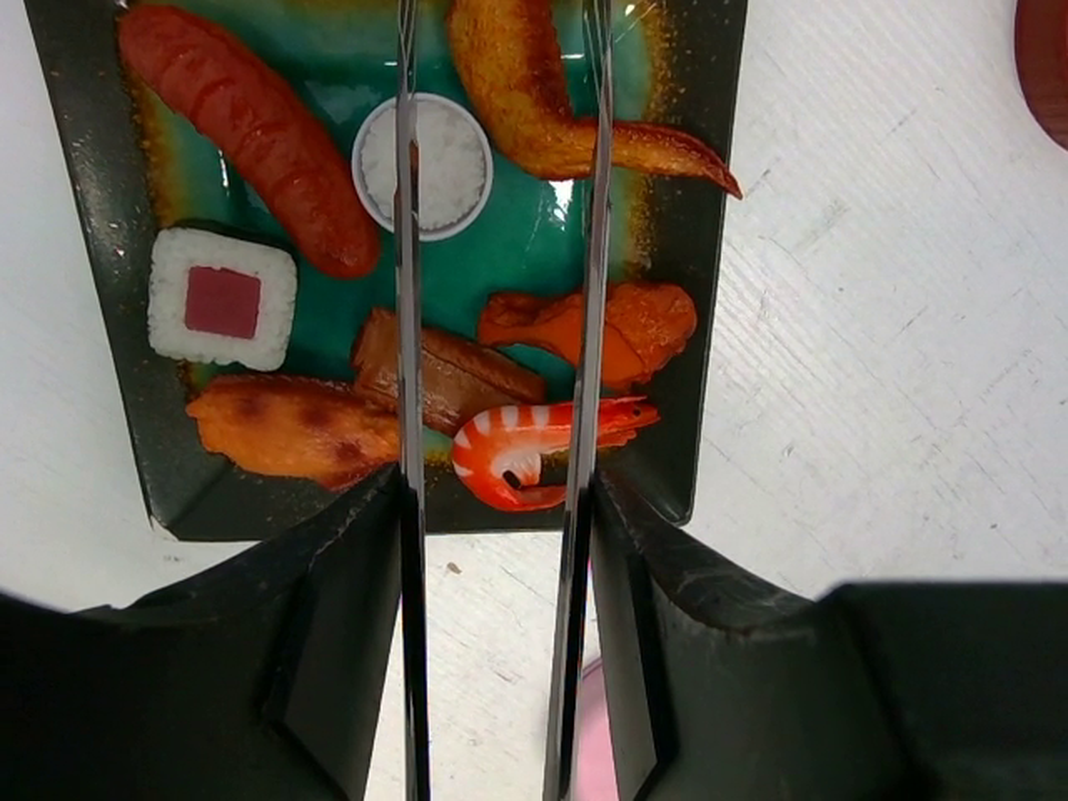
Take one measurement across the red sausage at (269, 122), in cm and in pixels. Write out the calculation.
Real size ≈ 2.7 cm
Opposite edges: (229, 160), (298, 96)
Size in pixels = √((298 − 229)² + (160 − 96)²) = 94 px
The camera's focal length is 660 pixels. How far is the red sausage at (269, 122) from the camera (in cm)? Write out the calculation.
Depth = focal length × real size / size in pixels = 660 × 2.7 / 94 = 19.0 cm
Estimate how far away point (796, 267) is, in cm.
25.0
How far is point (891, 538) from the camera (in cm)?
30.0
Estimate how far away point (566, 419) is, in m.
0.229
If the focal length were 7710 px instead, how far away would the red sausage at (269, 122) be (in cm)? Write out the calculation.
Depth = focal length × real size / size in pixels = 7710 × 2.7 / 94 = 221.5 cm
